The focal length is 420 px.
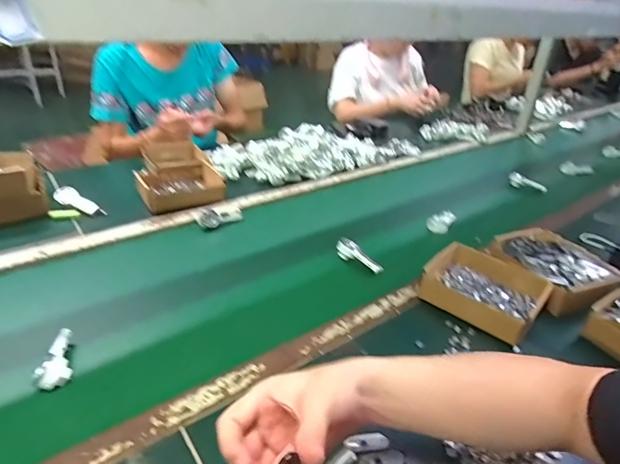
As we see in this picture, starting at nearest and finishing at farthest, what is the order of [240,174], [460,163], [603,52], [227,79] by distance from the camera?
[240,174] → [460,163] → [227,79] → [603,52]

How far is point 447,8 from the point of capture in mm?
491

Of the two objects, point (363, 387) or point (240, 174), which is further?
point (240, 174)

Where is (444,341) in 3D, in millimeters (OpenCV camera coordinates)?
(197, 161, 612)

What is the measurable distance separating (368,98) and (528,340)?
4.367ft

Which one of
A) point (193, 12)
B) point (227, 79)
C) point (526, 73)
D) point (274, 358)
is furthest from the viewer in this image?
point (526, 73)

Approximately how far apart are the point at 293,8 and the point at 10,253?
2.148ft

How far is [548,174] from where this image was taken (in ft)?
4.027

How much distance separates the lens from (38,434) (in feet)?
1.608

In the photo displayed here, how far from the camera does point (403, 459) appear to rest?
45.3 cm

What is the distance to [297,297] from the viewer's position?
29.54 inches

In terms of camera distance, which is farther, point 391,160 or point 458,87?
point 458,87

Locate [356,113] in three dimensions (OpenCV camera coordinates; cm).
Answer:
(17.9, -45.4, 158.6)

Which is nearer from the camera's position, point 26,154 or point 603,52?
point 26,154

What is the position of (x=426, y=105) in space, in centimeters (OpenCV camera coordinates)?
(44.7, -48.9, 159.1)

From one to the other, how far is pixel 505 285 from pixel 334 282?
0.297m

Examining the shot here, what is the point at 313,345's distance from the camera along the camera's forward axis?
0.588 meters

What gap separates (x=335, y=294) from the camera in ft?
2.562

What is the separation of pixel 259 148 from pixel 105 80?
505 mm

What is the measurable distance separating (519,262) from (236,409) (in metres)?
0.573

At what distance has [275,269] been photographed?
0.744m

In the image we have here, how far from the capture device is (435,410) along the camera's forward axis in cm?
39.0

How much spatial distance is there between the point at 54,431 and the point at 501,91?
2338 millimetres
